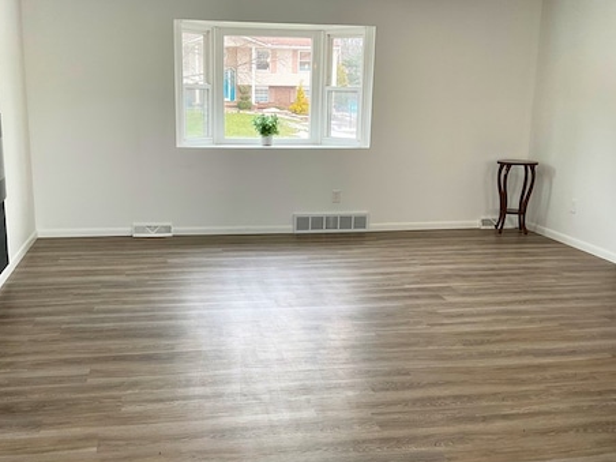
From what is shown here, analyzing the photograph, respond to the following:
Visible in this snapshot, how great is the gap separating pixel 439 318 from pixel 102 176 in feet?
12.0

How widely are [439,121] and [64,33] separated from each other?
3741mm

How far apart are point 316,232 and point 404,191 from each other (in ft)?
3.36

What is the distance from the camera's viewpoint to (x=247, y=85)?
22.6 feet

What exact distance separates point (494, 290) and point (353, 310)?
1.19 metres

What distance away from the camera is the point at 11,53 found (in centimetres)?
558

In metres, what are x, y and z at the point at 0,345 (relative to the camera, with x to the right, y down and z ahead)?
(-1.74, 0.65, 3.75)

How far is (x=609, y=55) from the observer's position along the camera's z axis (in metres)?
6.02

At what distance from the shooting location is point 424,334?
408 centimetres

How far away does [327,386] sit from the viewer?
3332 millimetres

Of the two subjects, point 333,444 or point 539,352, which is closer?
point 333,444

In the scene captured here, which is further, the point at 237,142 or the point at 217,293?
the point at 237,142

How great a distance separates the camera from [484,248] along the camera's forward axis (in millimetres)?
6383

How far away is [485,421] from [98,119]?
4722 mm

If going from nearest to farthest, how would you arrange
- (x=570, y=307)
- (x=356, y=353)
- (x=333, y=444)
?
(x=333, y=444)
(x=356, y=353)
(x=570, y=307)

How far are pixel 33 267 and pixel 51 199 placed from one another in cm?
123

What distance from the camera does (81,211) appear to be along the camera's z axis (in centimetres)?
648

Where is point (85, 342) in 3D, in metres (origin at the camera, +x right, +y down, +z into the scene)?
(-1.28, 0.64, 3.81)

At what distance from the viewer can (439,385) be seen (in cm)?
339

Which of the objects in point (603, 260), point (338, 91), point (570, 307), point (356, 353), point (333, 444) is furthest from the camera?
point (338, 91)

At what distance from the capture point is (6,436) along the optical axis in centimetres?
276

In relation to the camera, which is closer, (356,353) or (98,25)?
(356,353)

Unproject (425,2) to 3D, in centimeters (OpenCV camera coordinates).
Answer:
(116, -226, 678)
